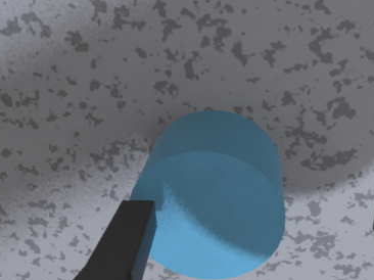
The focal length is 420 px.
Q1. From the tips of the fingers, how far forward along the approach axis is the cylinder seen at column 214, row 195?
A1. Roughly 0.5 cm ahead of the tips.

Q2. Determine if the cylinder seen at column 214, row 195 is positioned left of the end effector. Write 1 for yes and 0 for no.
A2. 1

